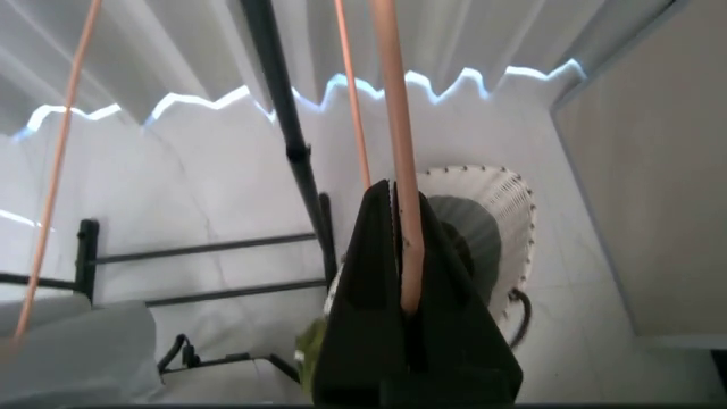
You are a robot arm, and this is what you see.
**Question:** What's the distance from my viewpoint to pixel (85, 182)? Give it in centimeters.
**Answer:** 115.5 centimeters or so.

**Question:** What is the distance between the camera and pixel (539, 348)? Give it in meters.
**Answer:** It's 1.045 meters away.

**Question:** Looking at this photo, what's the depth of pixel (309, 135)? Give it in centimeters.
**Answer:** About 122.8 centimeters from the camera.

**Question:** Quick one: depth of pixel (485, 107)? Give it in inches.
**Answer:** About 50.4 inches.

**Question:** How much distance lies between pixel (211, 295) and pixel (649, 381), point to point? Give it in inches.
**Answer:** That's roughly 50.5 inches.

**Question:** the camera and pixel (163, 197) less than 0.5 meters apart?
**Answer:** no

